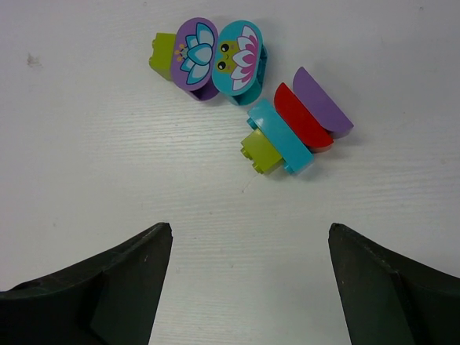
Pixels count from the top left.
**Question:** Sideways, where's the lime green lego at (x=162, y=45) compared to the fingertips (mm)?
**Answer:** 75mm left

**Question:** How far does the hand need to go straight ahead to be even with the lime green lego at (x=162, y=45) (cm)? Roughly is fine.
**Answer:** 18cm

